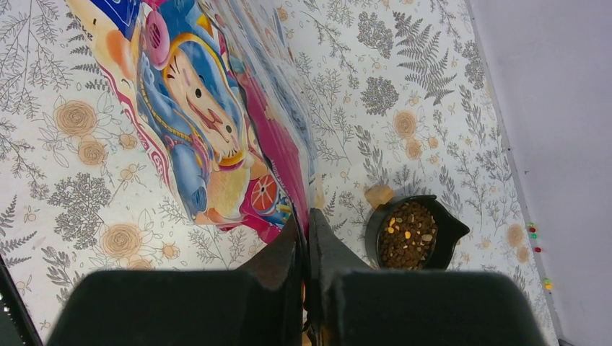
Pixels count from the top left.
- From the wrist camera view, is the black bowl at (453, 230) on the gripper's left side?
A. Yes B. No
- B
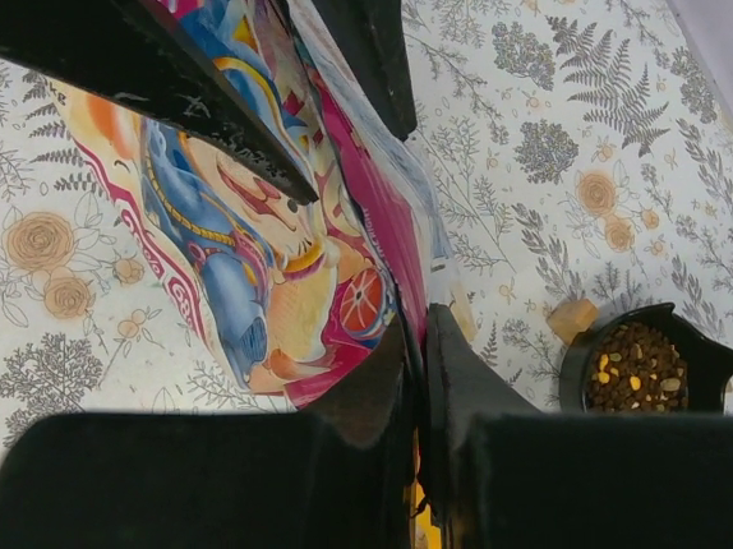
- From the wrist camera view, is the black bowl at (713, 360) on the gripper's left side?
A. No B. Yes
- A
